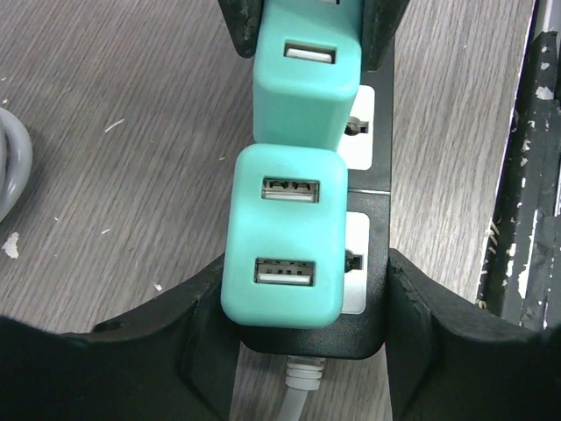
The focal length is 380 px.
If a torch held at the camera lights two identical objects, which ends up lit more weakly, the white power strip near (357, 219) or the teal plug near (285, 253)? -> the white power strip
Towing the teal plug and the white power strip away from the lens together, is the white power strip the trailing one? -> no
